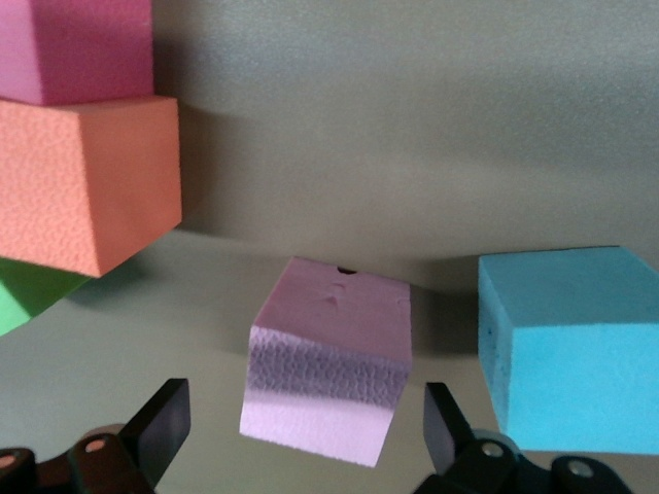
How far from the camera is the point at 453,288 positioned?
0.196 m

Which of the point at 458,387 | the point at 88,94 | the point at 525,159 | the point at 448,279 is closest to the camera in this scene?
the point at 88,94

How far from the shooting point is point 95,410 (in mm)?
278

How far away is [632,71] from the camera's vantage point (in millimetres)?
147

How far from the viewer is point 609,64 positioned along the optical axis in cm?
14.7

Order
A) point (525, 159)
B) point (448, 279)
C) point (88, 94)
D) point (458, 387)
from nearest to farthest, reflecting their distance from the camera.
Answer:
point (88, 94) → point (525, 159) → point (448, 279) → point (458, 387)

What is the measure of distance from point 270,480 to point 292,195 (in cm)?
21.1

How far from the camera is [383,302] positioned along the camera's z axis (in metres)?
0.178

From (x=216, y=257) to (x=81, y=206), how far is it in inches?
3.14

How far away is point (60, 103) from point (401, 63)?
0.123 metres

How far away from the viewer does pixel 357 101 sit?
16.6 cm

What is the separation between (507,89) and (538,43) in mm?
18

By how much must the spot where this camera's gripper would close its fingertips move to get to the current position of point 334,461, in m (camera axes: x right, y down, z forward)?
(0.011, 0.077, 0.098)

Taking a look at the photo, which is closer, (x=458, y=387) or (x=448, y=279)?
(x=448, y=279)

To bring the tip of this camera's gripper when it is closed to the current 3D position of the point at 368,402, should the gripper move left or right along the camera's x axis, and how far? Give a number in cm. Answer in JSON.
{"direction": "right", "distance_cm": 2.4}

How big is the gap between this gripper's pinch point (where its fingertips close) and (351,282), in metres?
0.057

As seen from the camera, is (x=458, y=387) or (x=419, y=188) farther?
(x=458, y=387)

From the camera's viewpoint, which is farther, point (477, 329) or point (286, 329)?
point (477, 329)

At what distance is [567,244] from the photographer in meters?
0.178

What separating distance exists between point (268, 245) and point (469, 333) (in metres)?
0.113

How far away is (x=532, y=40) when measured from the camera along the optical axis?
5.81 inches

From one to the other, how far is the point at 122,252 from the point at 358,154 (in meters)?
0.106

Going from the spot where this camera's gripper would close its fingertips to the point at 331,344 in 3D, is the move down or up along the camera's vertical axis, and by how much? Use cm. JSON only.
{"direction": "up", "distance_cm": 2.8}

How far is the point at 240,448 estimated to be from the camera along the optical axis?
271mm

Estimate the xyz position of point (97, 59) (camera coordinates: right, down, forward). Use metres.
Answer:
(-0.084, -0.069, 0.142)

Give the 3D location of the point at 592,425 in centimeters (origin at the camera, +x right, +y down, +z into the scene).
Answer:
(9.5, 6.4, 14.5)

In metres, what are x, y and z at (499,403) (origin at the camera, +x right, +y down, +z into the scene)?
(0.068, 0.062, 0.161)
